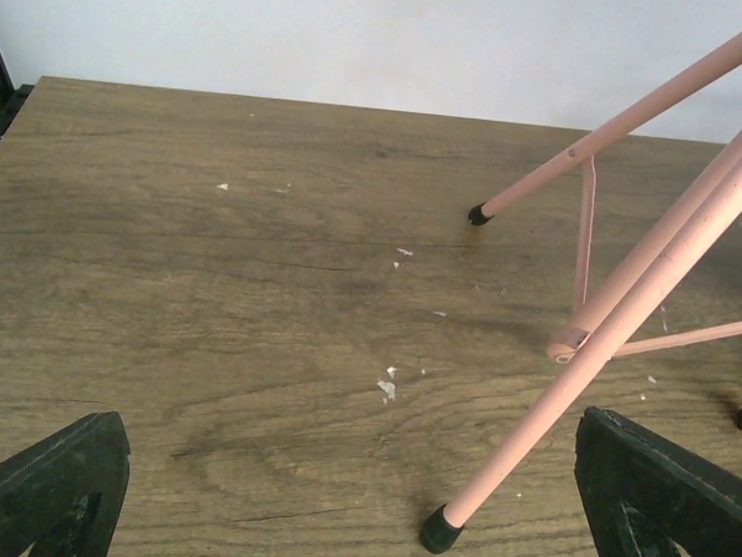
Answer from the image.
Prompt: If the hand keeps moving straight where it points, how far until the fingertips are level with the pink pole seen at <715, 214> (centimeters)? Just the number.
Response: 11.4

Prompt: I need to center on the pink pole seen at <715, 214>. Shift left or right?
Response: right

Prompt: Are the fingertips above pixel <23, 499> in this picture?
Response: yes

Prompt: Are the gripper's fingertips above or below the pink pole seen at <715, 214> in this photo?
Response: below

